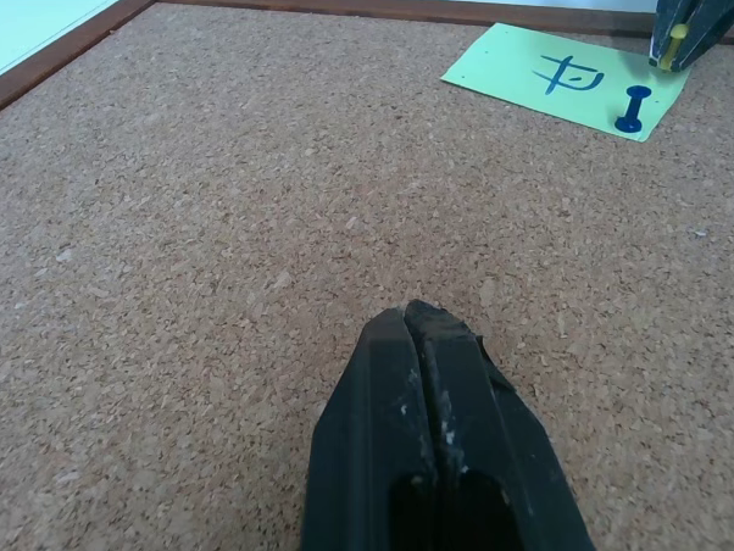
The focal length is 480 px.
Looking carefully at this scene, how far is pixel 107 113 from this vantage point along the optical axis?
6.87 inches

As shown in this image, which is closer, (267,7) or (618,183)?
(618,183)

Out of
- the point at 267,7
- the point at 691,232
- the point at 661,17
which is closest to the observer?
the point at 691,232

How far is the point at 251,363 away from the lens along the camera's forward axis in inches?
4.06

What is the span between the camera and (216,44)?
206 mm

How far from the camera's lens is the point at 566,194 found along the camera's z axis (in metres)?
0.132

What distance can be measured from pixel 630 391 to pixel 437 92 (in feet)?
0.396

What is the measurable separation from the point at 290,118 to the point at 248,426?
0.109 metres

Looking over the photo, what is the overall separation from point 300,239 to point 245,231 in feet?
0.052

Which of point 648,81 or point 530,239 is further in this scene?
point 648,81

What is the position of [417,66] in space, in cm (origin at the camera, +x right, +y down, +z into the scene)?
(1.9, -8.0, 18.3)

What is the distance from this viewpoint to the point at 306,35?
0.206 metres

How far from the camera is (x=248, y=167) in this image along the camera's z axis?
0.487 feet

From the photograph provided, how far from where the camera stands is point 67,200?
14.3cm

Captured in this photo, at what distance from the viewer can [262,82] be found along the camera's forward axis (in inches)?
7.17

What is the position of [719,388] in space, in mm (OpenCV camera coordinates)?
(70, 22, 93)

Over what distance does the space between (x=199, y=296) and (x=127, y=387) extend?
0.026m

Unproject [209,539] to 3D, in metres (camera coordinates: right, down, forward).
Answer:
(-0.027, 0.046, 0.081)

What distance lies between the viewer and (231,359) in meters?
0.104

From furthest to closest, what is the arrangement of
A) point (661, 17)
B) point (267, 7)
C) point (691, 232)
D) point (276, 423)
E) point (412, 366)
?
point (267, 7)
point (661, 17)
point (691, 232)
point (276, 423)
point (412, 366)

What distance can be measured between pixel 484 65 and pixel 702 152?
0.081 m

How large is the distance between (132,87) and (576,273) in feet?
0.577
